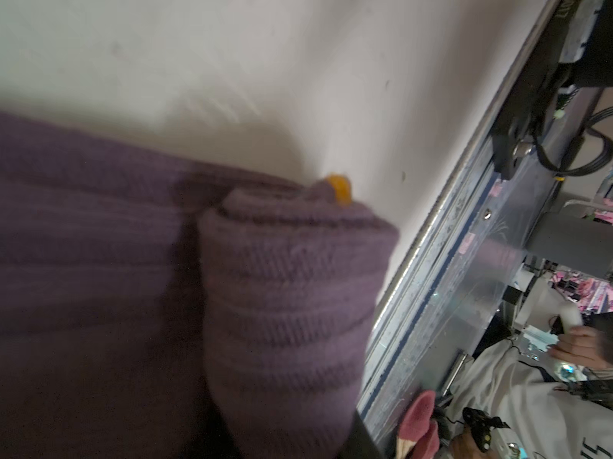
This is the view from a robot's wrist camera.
Out of the spot at (451, 321) and the spot at (432, 114), the one further from the camera is the spot at (451, 321).
Between the spot at (482, 194) and the spot at (348, 101), the greater distance from the camera belongs to the spot at (482, 194).
The distance separating the spot at (212, 432) and the spot at (500, 165) is roughly 238 mm.
From the viewpoint, the spot at (429, 336) is farther than the spot at (212, 432) by approximately 193 mm.
The photo places the spot at (500, 165) at a depth of 203 mm.
